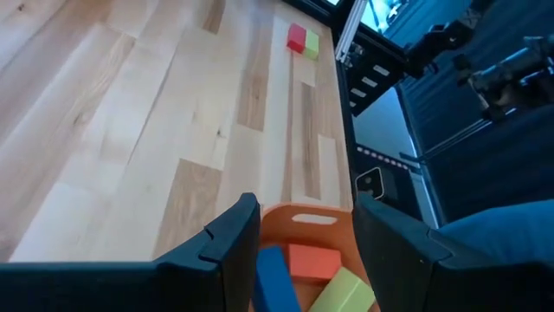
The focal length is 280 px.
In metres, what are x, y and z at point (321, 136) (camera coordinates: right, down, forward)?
(0.063, -0.034, 0.421)

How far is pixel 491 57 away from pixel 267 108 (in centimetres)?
212.4

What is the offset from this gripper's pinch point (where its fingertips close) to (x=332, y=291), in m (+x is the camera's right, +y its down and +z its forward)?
(0.038, 0.102, 0.145)

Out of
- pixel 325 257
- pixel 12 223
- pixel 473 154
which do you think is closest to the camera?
pixel 12 223

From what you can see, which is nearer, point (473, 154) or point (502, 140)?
point (502, 140)

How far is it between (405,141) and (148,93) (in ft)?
7.443

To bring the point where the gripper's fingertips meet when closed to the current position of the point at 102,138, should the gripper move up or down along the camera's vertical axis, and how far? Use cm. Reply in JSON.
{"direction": "up", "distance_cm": 3.8}

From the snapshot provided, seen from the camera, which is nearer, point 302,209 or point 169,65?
point 302,209

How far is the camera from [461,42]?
0.619 m

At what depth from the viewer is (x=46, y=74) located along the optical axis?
26.5cm

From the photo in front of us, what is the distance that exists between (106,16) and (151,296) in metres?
0.401

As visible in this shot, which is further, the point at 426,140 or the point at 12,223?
the point at 426,140

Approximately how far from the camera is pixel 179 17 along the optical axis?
15.64 inches

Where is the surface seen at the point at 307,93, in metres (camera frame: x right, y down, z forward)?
(0.046, -0.107, 0.459)

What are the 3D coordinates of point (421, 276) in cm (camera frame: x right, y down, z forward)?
(3.2, 2.6, 6.2)

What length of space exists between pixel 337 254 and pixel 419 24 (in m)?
3.121

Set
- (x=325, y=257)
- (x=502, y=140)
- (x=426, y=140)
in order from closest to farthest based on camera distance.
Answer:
(x=325, y=257) < (x=502, y=140) < (x=426, y=140)

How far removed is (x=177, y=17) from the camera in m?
0.396

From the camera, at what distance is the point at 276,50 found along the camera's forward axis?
1.560 feet

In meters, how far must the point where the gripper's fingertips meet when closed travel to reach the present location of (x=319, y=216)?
0.151

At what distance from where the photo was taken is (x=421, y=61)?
687 millimetres

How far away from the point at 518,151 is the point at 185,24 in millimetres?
1916

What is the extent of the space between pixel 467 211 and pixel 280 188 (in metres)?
1.897

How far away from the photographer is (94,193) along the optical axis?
0.235 metres

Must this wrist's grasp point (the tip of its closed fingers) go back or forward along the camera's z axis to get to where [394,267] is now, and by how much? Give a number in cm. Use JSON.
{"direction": "back", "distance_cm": 3.5}

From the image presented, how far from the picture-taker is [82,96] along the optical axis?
0.890 ft

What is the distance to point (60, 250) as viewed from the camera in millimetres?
205
